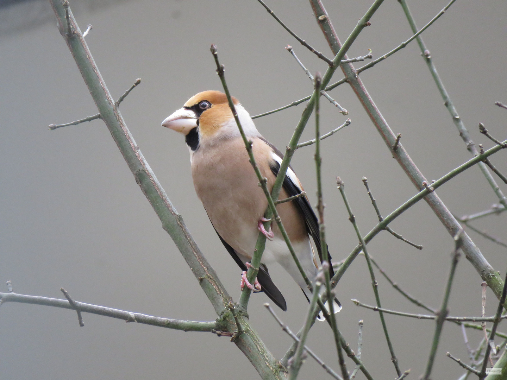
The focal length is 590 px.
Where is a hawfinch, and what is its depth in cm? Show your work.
Pixel: (244, 191)
Edge pixels: (192, 96), (336, 311)
Apparent size = √((336 - 192)² + (311 - 96)²) = 259 px
True size ≈ 15.5 cm
Distance from the camera = focal length × true size / apparent size = 590 × 15.5 / 259 = 35.3 cm
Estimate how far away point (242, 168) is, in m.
0.33
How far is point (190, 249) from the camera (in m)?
0.30
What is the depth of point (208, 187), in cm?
34.2
